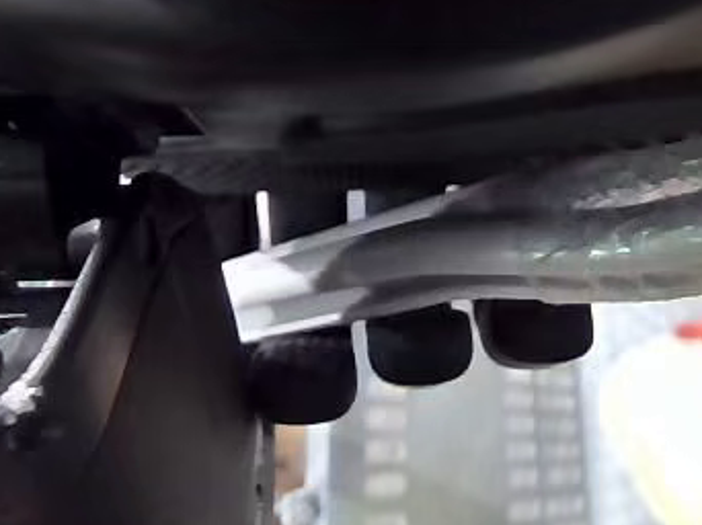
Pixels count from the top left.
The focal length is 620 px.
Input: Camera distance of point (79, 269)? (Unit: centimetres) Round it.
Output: 6 cm
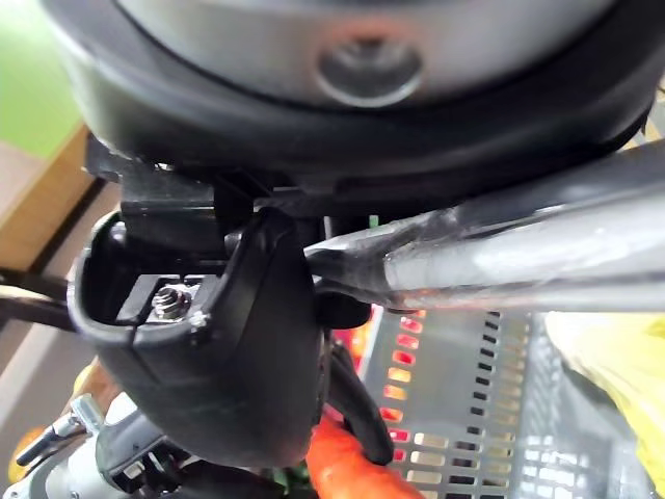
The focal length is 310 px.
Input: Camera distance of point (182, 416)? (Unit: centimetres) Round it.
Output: 6 cm
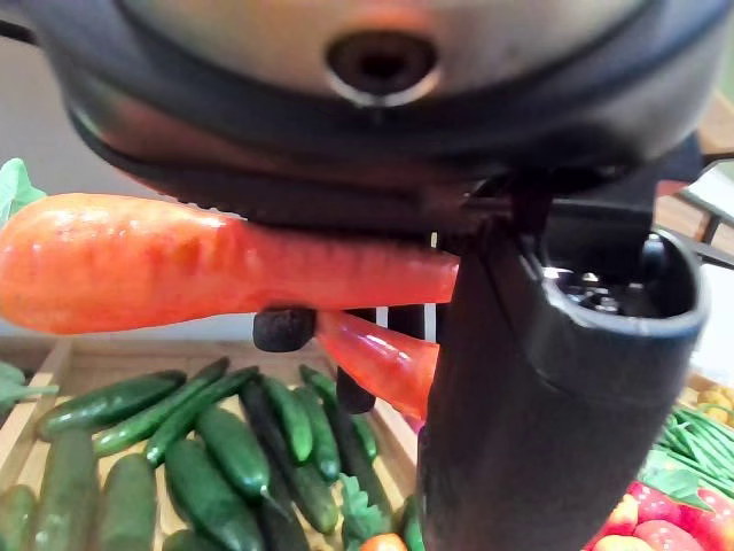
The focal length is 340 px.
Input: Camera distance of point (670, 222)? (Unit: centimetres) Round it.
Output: 67 cm
